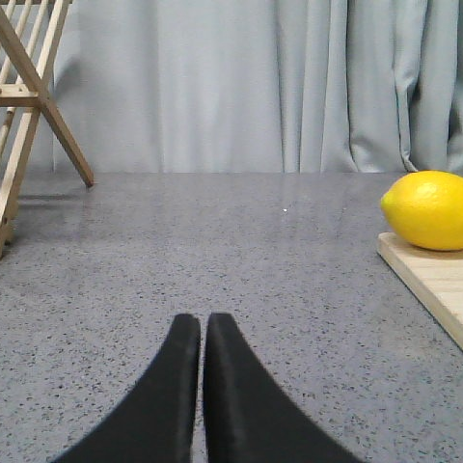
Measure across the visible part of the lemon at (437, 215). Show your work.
True size: about 6.3 cm
Endpoints: (433, 249), (444, 172)
Size in the image = sqrt((444 - 433)^2 + (249 - 172)^2) = 78 px
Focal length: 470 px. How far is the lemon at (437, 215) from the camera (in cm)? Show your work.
Depth = focal length * true size / size in the image = 470 * 6.3 / 78 = 38.0 cm
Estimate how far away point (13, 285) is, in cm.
39.0
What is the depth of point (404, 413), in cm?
24.5
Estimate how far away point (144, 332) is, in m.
0.321
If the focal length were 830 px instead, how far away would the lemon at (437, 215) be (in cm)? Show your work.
Depth = focal length * true size / size in the image = 830 * 6.3 / 78 = 67.0 cm
